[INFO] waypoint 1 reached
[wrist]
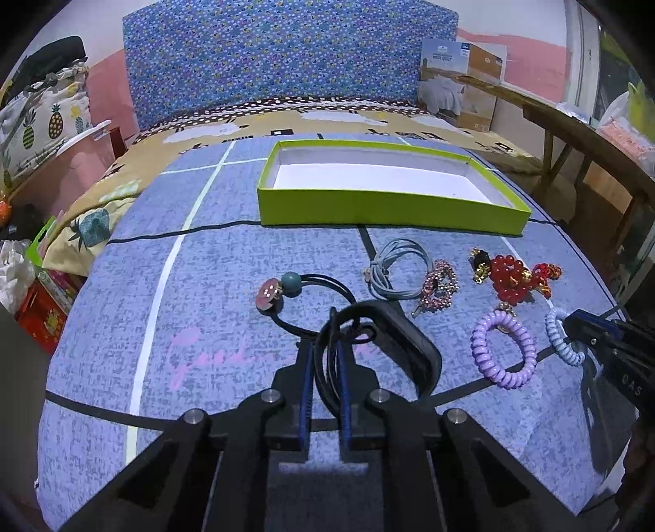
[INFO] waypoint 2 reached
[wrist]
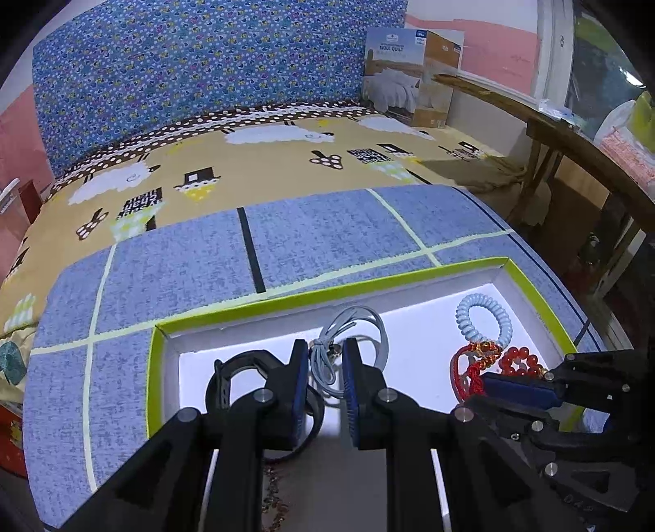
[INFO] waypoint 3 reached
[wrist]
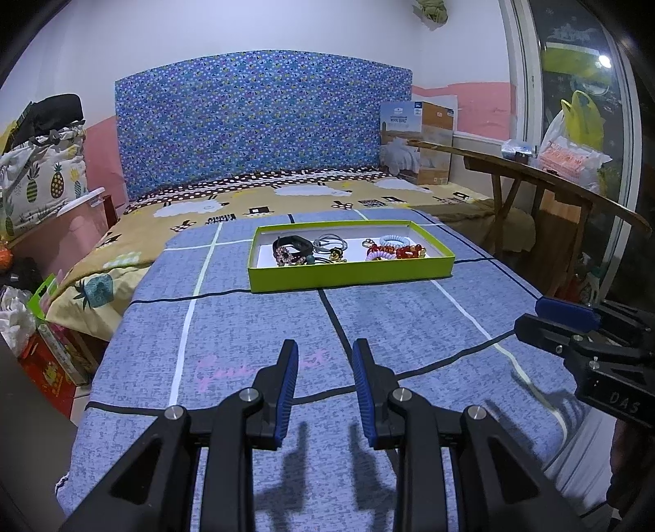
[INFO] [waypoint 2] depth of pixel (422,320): 171 mm.
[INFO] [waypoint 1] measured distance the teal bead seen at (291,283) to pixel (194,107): 1431 mm.
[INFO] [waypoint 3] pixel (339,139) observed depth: 1438 mm.
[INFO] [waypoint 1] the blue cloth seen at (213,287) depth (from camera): 158 mm.
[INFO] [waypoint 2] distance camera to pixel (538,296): 155 mm.
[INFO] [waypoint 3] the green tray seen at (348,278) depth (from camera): 306 mm.
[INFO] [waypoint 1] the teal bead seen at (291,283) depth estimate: 152 mm.
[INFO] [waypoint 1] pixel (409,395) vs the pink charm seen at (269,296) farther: The pink charm seen at (269,296).
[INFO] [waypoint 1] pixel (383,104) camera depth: 1160 mm.
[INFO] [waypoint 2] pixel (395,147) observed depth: 663 mm.
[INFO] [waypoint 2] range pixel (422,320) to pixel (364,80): 1400 mm.
